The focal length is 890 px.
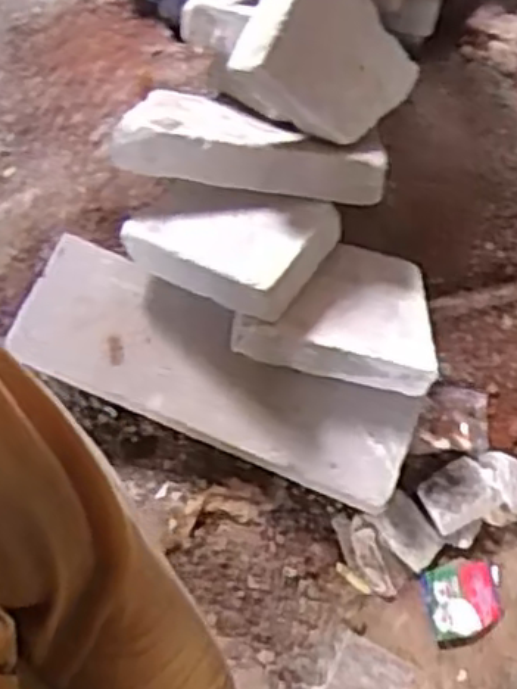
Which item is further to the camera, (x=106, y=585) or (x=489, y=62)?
(x=489, y=62)

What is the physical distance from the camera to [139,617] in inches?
16.88

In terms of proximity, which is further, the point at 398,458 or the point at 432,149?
the point at 432,149

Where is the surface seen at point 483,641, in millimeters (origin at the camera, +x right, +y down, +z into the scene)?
(322, 416, 1299)

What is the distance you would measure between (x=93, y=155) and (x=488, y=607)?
2.980 ft

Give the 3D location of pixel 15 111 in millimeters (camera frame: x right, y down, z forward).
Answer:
(-431, -418, 1571)

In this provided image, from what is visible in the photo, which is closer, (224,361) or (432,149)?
(224,361)

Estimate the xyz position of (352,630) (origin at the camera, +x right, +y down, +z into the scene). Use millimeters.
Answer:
(137, 400, 1308)

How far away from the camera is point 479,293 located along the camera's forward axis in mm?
1402

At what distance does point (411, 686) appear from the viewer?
4.207ft

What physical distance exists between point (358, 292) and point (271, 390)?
0.621 ft

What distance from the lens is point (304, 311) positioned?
4.076 feet

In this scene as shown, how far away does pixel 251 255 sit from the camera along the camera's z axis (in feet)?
3.898

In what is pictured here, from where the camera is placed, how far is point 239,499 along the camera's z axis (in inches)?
51.69

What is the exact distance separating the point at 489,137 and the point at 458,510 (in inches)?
24.40

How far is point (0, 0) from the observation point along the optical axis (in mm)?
1668

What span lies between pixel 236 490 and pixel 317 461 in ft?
0.432

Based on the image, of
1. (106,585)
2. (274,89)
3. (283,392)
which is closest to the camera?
(106,585)

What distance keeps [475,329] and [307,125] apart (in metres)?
0.451

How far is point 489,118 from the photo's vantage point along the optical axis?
147.1 centimetres

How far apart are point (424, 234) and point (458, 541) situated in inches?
18.73

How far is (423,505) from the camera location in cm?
135.1

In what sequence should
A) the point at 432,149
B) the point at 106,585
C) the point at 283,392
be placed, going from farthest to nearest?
the point at 432,149 → the point at 283,392 → the point at 106,585
